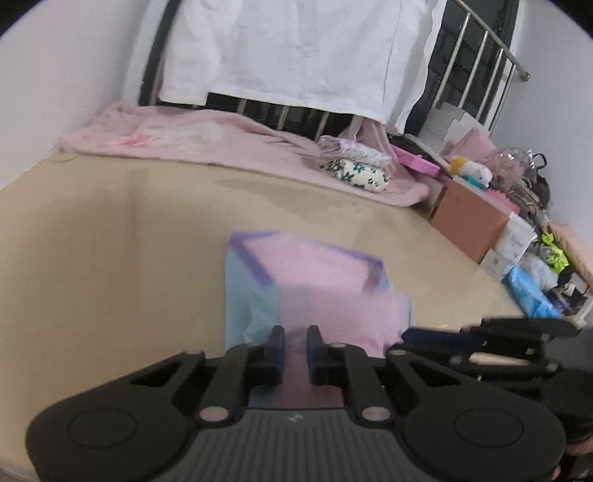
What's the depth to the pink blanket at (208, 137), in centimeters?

around 48.1 centimeters

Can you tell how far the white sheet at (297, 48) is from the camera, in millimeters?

around 576 millimeters

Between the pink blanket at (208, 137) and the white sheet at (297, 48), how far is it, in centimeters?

around 39.7 centimeters

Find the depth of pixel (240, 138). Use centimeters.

around 58.5 centimeters

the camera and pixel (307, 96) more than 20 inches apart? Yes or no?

yes

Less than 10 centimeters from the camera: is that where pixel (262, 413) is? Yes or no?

yes

